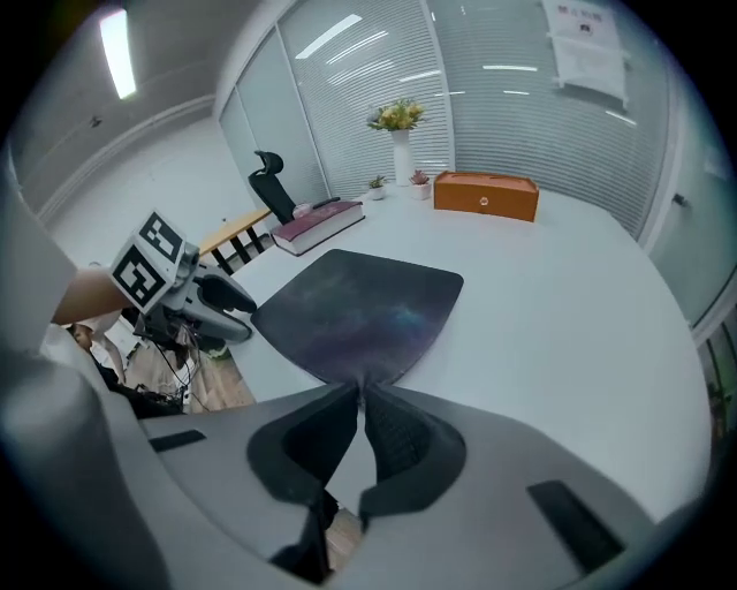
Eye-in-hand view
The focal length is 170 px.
Between point column 435, row 252 and point column 272, row 281, the nearer to the camera turns out to be point column 435, row 252.
Looking through the camera, point column 431, row 246 is about 28.4 centimeters away.
The distance from point column 431, row 246 to point column 272, row 281 is 30.5 centimeters.
The estimated depth of point column 252, row 286 from the camera is 32.6 centimeters.
Comparing point column 241, row 249 and point column 287, row 209, the smaller distance from the camera belongs to point column 287, row 209.
